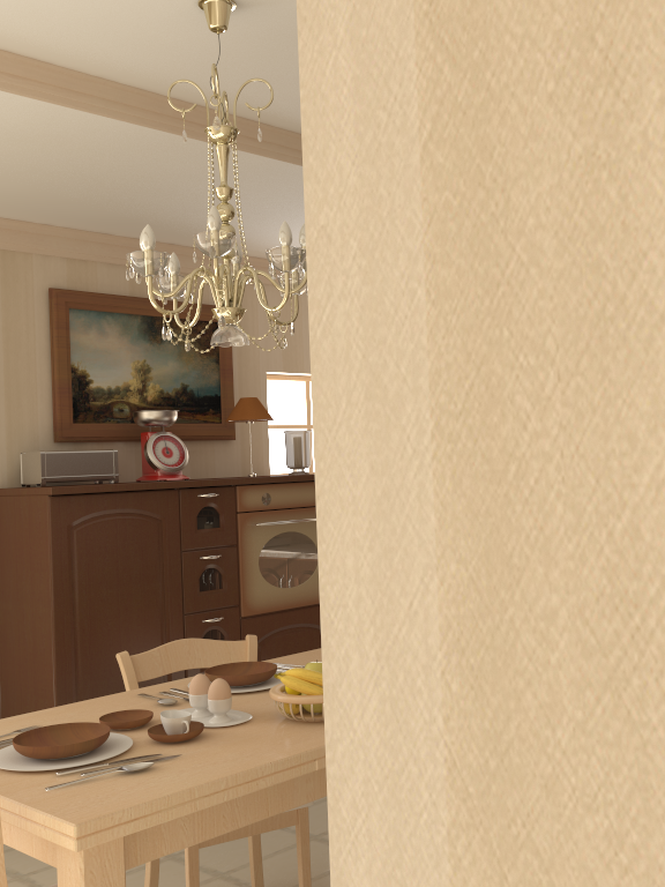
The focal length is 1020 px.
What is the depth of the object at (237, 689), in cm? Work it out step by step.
Endpoints: (187, 688), (275, 684)
Actual span ≈ 25.2 cm
Apparent span = sqrt((275 - 187)^2 + (688 - 684)^2) = 88 px
Distance = focal length * actual span / apparent span = 1020 * 25.2 / 88 = 292.1 cm
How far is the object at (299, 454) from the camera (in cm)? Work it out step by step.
Endpoints: (298, 429), (297, 473)
Actual span ≈ 21.8 cm
Apparent span = sqrt((298 - 297)^2 + (473 - 429)^2) = 44 px
Distance = focal length * actual span / apparent span = 1020 * 21.8 / 44 = 505.4 cm
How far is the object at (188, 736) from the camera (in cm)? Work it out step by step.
Endpoints: (147, 733), (204, 727)
Actual span ≈ 13.1 cm
Apparent span = sqrt((204 - 147)^2 + (733 - 727)^2) = 57 px
Distance = focal length * actual span / apparent span = 1020 * 13.1 / 57 = 234.4 cm
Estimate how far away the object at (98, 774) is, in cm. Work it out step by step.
Endpoints: (47, 787), (153, 763)
Actual span ≈ 22.0 cm
Apparent span = sqrt((153 - 47)^2 + (787 - 763)^2) = 109 px
Distance = focal length * actual span / apparent span = 1020 * 22.0 / 109 = 205.9 cm
